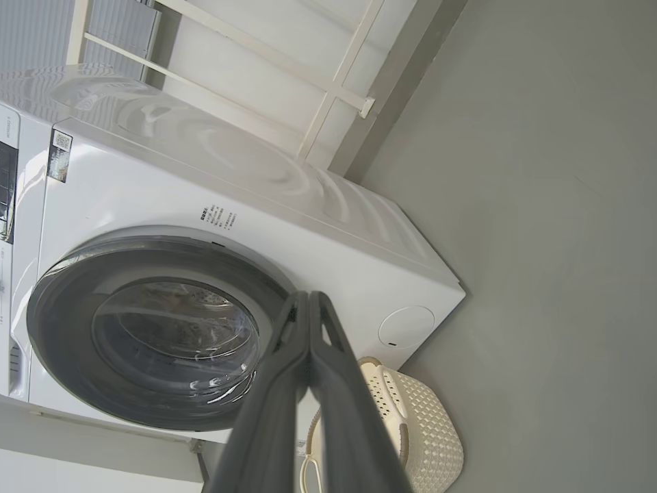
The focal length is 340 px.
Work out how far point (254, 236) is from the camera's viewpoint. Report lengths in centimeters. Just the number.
46.1
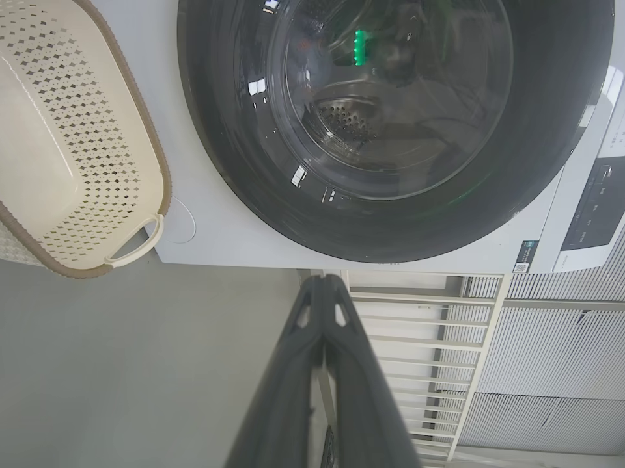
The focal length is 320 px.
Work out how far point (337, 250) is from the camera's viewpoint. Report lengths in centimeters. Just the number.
45.7
